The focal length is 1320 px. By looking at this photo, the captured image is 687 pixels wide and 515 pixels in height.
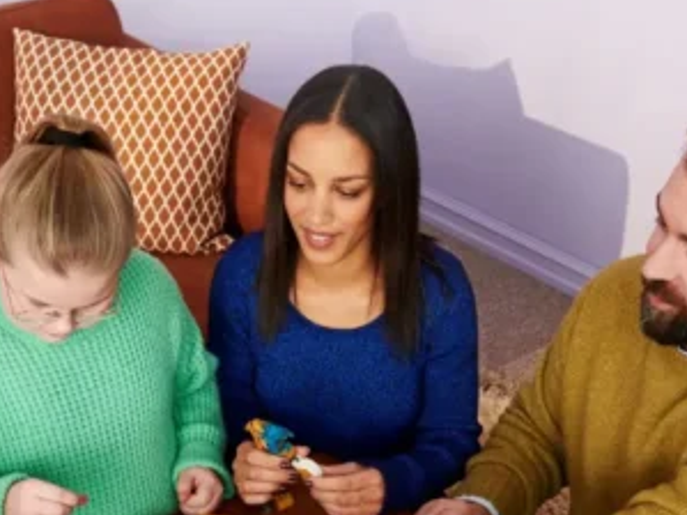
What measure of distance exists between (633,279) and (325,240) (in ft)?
1.41

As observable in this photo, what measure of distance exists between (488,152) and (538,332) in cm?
59

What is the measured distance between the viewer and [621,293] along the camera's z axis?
187 centimetres

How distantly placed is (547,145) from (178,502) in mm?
2046

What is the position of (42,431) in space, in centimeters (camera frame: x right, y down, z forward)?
(-40, 23, 173)

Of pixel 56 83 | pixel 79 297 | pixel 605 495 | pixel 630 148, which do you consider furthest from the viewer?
pixel 630 148

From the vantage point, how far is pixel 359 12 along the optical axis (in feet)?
13.0

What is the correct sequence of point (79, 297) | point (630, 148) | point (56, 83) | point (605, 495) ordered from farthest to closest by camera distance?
point (630, 148)
point (56, 83)
point (605, 495)
point (79, 297)

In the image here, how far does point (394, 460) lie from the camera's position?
6.45ft

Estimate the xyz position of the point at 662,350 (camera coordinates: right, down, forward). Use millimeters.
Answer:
(416, 121, 1781)

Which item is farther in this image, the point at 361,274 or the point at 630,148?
the point at 630,148

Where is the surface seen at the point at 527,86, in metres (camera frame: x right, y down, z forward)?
(0.50, -0.47, 3.65)

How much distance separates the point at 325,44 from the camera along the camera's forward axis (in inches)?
157

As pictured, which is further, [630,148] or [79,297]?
[630,148]

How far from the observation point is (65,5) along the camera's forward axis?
3062mm

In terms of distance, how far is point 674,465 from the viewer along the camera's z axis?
5.86 feet

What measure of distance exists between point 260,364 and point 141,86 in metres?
0.99

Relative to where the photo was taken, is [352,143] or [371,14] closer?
[352,143]

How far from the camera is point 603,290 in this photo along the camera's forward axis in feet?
6.19

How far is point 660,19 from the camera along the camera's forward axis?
329 centimetres

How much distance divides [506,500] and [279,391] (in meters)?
0.38

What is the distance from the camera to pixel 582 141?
141 inches

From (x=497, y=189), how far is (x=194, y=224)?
128 cm
